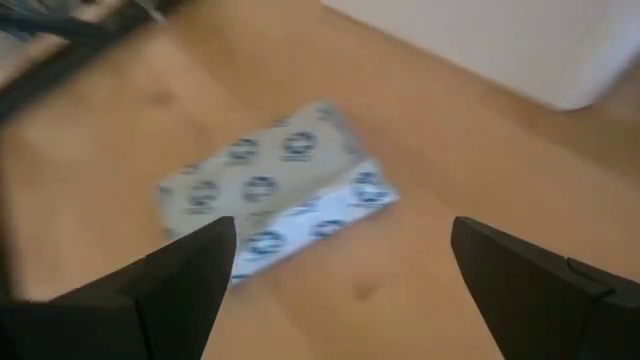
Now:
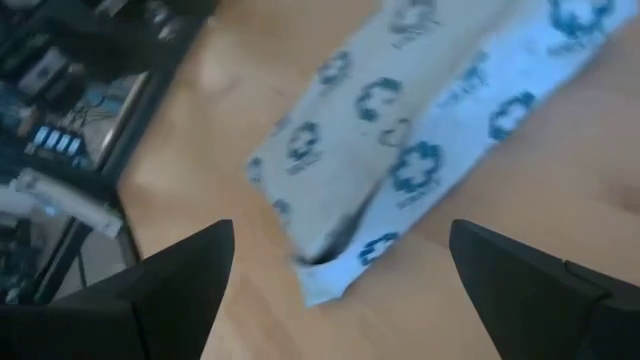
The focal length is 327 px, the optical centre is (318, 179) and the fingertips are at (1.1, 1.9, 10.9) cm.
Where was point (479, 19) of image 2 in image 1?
[328, 169]
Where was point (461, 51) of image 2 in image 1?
[309, 186]
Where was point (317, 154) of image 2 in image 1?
[210, 208]
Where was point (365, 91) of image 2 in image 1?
[253, 180]
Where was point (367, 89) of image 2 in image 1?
[255, 179]
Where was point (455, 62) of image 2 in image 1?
[304, 192]
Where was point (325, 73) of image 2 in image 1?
[235, 149]
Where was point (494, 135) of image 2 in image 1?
[317, 234]
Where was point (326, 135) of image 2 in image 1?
[220, 198]
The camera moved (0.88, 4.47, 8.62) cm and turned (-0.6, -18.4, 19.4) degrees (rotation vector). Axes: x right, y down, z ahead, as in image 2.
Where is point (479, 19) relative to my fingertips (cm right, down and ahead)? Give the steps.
Match in image 1: (328, 169)
Lens distortion: small
With the camera's turn undone = (328, 169) rotated by (0.6, 18.4, -19.4) degrees = (431, 143)
Disparity in y = 143 - 19 = 124 px
Pixels from centre = 143 - 179 = -36 px
Depth = (focal length · move down - pixels from centre · move ahead) / disparity = (327 · 4.47 - (-36) · 8.62) / 124 = (1461.69 - (-310.32)) / 124 = 1772.01 / 124 = 14.3 cm
Right of the camera = (x - centre x) · depth / focal length = (479 - 318) · 14.3 / 327 = 7.0 cm
Down from the camera = (y - centre y) · depth / focal length = (19 - 179) · 14.3 / 327 = -7.0 cm
Offset = (right, down, depth) - fingertips = (7.0, -7.0, 14.3) - (1.1, 1.9, 10.9) = (5.9, -8.9, 3.4) cm
If I closed now, would that point be between the fingertips? no
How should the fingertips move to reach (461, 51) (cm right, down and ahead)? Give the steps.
Match in image 1: (309, 186)
Lens distortion: small
With the camera's turn undone = (309, 186) rotated by (0.6, 18.4, -19.4) degrees = (417, 167)
Disparity in y = 167 - 51 = 116 px
Pixels from centre = 167 - 179 = -12 px
Depth = (focal length · move down - pixels from centre · move ahead) / disparity = (327 · 4.47 - (-12) · 8.62) / 116 = (1461.69 - (-103.44)) / 116 = 1565.13 / 116 = 13.5 cm
Right of the camera = (x - centre x) · depth / focal length = (461 - 318) · 13.5 / 327 = 5.9 cm
Down from the camera = (y - centre y) · depth / focal length = (51 - 179) · 13.5 / 327 = -5.3 cm
Offset = (right, down, depth) - fingertips = (5.9, -5.3, 13.5) - (1.1, 1.9, 10.9) = (4.8, -7.2, 2.6) cm
If I closed now, would that point be between the fingertips? no
